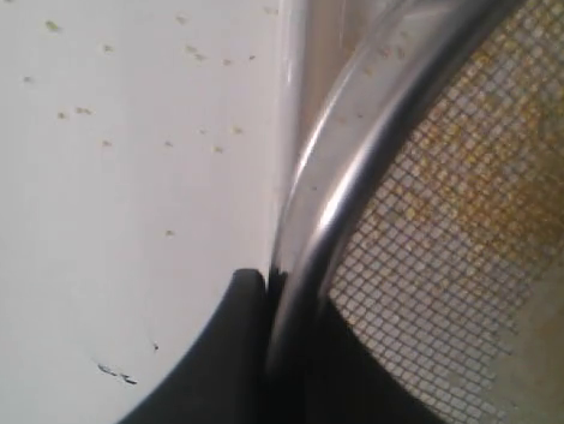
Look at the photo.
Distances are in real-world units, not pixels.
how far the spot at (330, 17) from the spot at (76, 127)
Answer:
Just about 7.8 cm.
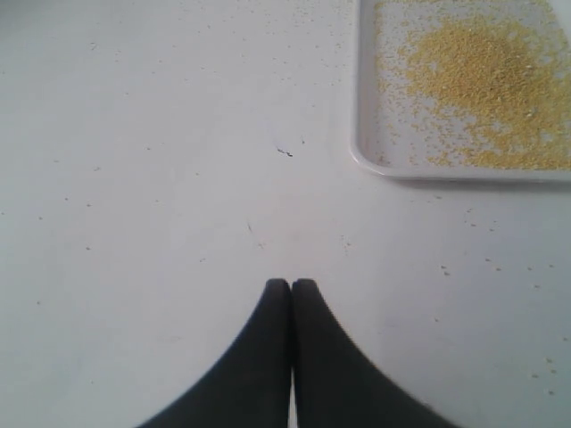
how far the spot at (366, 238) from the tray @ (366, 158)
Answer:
Just about 6.5 cm.
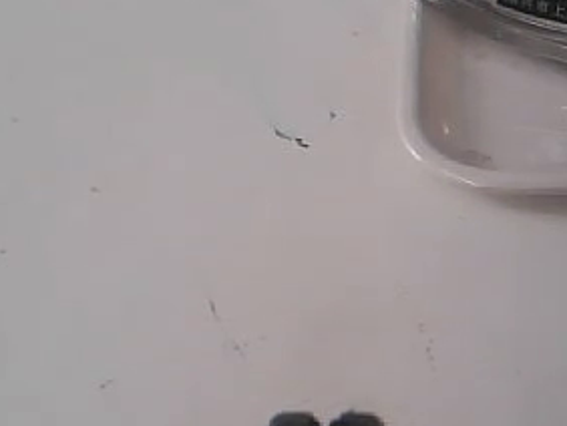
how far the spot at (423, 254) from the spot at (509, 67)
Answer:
Just about 8.5 cm.
